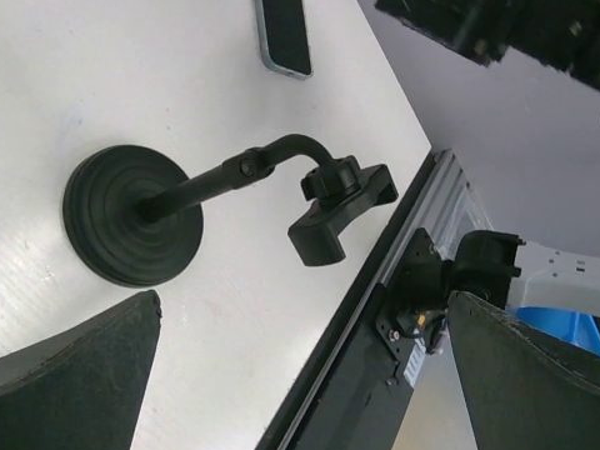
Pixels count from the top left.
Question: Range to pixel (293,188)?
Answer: 0.532 m

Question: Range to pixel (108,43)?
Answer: 0.405 m

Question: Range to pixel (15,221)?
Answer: 0.326 m

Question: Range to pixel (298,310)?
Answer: 0.501 m

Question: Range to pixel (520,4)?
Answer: 0.359 m

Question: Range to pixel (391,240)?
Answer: 0.657 m

